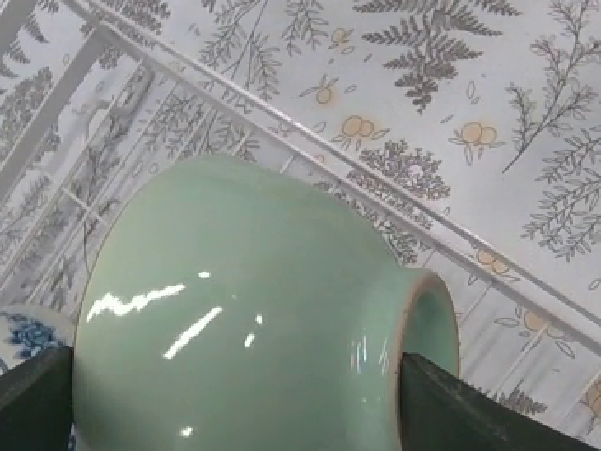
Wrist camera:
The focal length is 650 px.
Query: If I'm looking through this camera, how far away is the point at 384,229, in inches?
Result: ~13.1 in
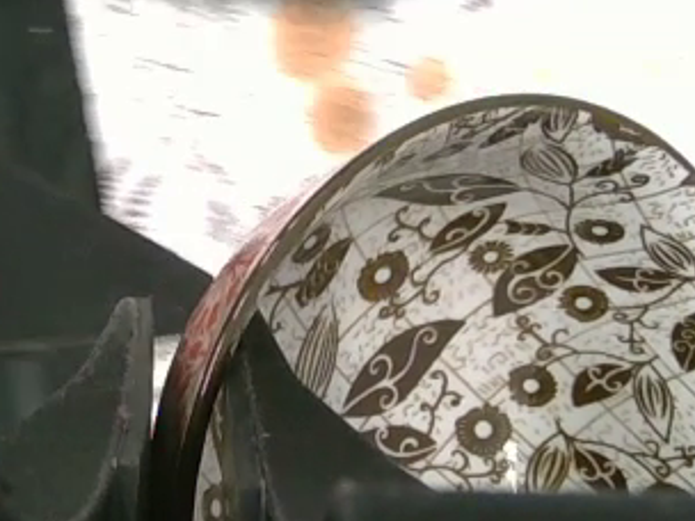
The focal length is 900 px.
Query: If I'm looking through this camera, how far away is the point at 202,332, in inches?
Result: ~4.6 in
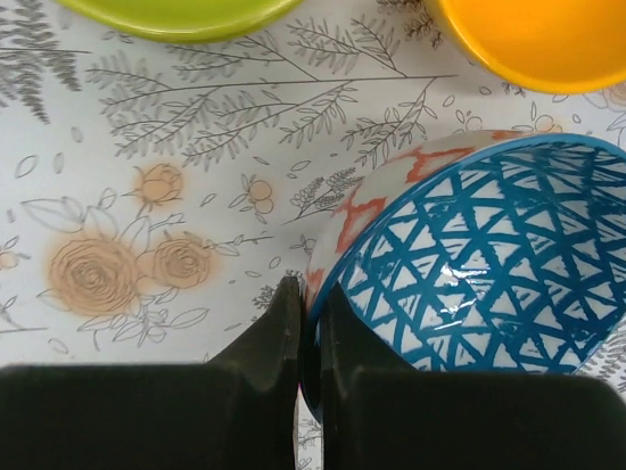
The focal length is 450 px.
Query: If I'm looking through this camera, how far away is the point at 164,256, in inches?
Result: ~8.4 in
